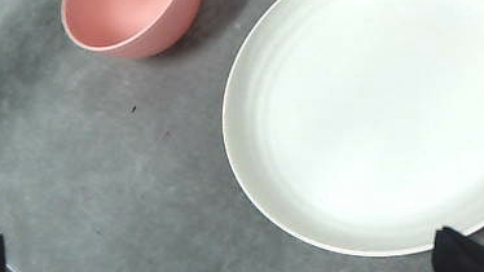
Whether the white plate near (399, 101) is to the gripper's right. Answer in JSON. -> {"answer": true}
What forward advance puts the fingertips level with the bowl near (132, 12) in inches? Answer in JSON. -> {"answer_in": 15.0}
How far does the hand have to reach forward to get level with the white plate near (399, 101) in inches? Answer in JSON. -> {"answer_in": 9.0}
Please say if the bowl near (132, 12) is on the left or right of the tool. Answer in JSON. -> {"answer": "left"}
